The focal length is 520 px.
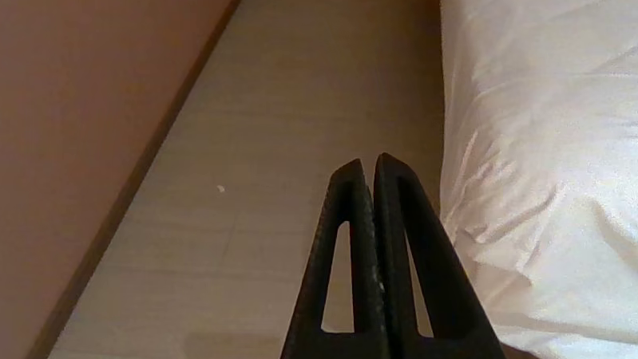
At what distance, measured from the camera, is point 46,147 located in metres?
0.932

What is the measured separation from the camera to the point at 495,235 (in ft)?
1.700

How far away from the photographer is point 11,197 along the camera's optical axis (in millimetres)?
849

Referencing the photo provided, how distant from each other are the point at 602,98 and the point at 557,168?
0.108 meters

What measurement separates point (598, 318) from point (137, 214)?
1.000 meters

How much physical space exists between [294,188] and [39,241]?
56.9 centimetres

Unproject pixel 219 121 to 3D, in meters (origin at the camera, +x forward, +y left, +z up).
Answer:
(1.487, 0.281, 0.164)

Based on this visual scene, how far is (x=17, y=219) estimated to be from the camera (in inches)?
34.05

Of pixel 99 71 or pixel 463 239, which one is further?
pixel 99 71

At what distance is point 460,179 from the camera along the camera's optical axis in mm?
590

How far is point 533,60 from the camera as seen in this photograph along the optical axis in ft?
1.952

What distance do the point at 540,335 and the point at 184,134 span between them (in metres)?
1.111

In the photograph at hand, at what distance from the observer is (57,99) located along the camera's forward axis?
95.7 cm

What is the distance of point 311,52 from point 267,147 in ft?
1.644

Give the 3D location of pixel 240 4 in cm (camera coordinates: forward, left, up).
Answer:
(204.7, 30.4, 68.1)

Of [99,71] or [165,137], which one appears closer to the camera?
[99,71]

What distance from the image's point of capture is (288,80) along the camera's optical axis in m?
1.631

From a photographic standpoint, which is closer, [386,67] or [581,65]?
[581,65]

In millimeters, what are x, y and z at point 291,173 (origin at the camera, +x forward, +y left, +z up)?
(1318, 71, 15)

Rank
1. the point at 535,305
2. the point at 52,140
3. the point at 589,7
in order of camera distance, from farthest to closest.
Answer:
the point at 52,140 → the point at 589,7 → the point at 535,305

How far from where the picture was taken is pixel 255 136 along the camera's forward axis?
1.433m

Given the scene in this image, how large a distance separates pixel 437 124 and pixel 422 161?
0.165m

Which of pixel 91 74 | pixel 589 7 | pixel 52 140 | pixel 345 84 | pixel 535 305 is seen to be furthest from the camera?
pixel 345 84
